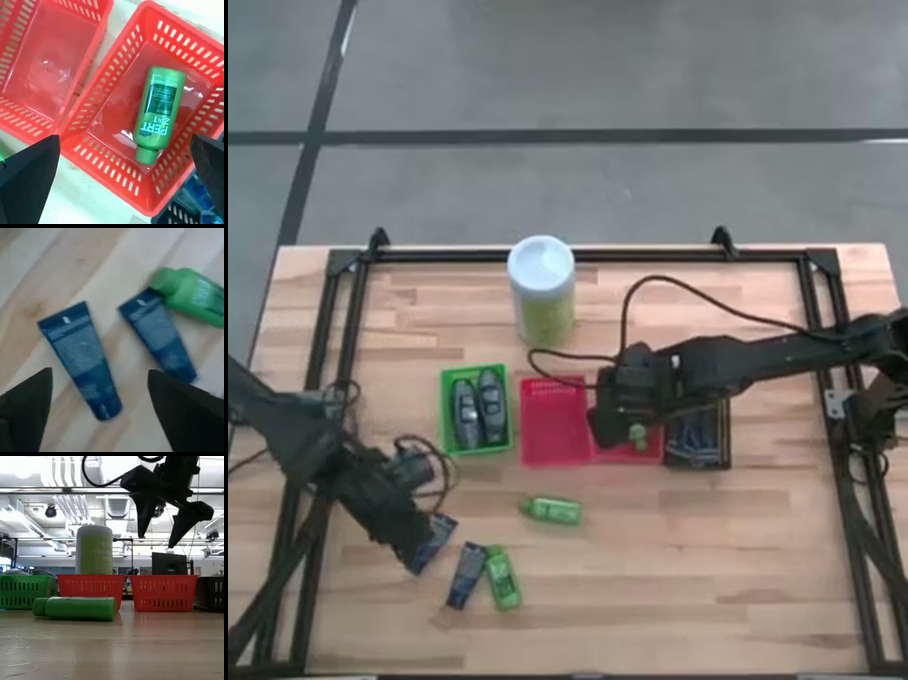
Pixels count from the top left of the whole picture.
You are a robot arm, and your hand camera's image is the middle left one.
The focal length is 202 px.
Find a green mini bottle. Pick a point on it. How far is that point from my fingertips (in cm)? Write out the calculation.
Where the fingertips would meet: pixel (101, 377), depth ~ 11.0 cm
Green mini bottle: pixel (199, 288), depth ~ 18.3 cm
Ahead = object depth - fingertip depth = 18.3 - 11.0 = 7.3 cm
Right of the fingertips ~ 9.7 cm
Down from the fingertips ~ -6.8 cm
Distance = sqrt(ahead**2 + right**2 + down**2) = sqrt(7.3**2 + 9.7**2 + (-6.8)**2) = 13.9 cm
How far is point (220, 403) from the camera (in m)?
0.067
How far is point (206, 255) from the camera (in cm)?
21.0
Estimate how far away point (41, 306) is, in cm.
16.8
